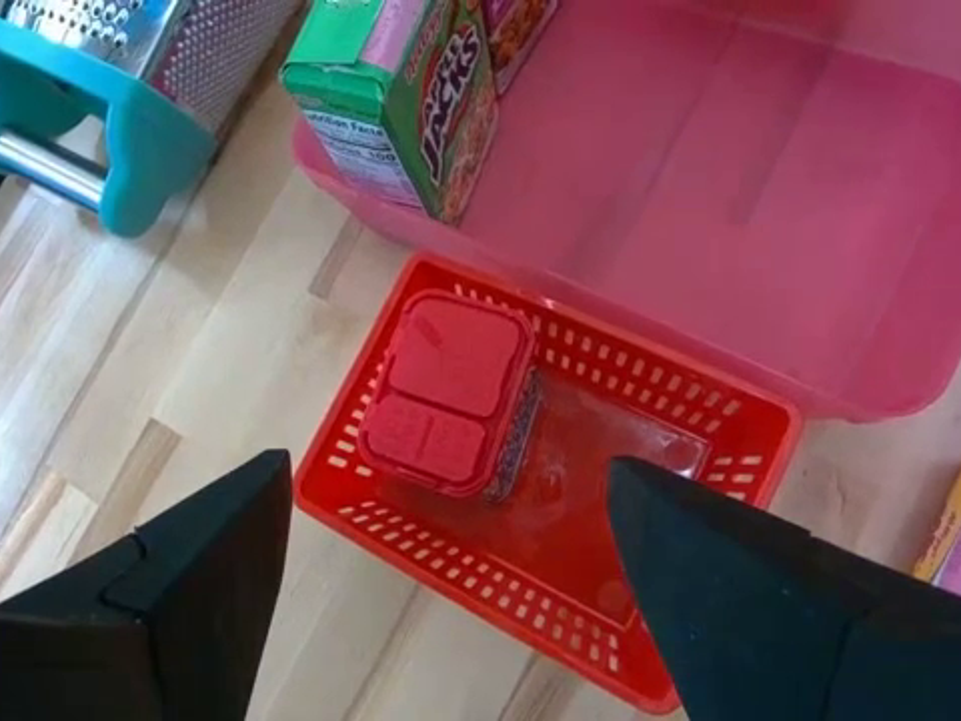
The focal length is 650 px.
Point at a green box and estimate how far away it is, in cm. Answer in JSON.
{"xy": [389, 73], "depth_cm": 20.7}
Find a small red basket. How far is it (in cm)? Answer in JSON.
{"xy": [517, 557], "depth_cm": 27.8}
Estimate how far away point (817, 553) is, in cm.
7.1
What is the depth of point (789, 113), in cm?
29.4
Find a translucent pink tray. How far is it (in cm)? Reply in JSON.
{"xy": [753, 189], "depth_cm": 29.0}
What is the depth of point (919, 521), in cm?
24.5
